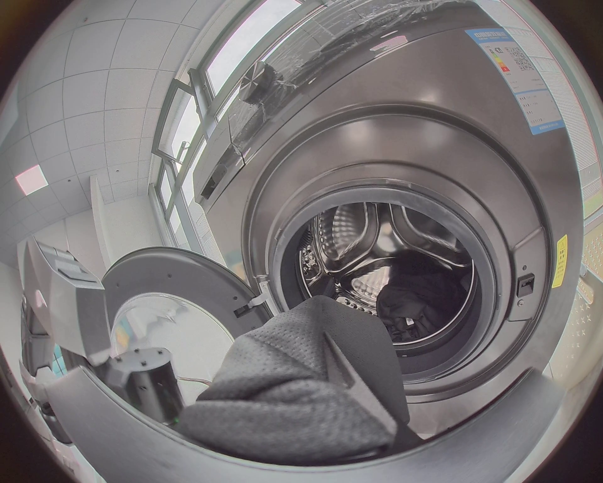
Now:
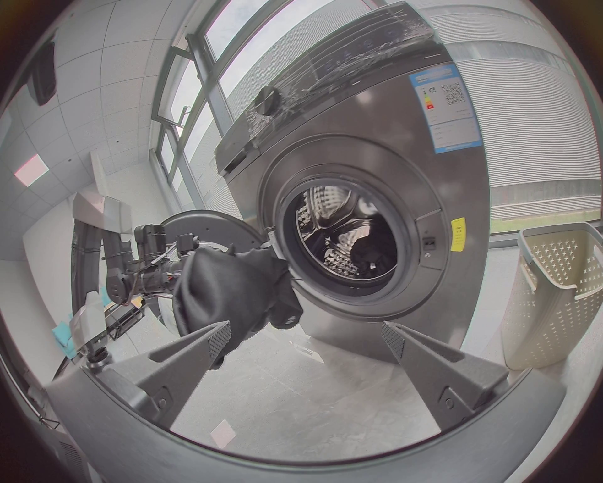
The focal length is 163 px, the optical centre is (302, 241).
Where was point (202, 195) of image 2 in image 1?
[199, 236]
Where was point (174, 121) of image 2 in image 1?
[173, 157]
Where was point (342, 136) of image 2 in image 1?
[385, 110]
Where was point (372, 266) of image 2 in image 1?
[409, 322]
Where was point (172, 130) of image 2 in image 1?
[171, 166]
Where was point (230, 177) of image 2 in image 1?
[208, 205]
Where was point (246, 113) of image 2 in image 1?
[229, 111]
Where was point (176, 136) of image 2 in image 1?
[174, 172]
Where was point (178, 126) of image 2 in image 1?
[177, 162]
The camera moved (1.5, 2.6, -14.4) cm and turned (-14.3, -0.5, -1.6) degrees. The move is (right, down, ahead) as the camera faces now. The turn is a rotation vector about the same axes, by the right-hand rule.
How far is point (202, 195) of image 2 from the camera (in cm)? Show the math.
In image 1: (199, 236)
Lens distortion: too large to triangulate
Depth ≈ 222.8 cm
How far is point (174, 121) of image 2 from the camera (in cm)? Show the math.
In image 1: (173, 157)
Lens distortion: too large to triangulate
Depth ≈ 171.0 cm
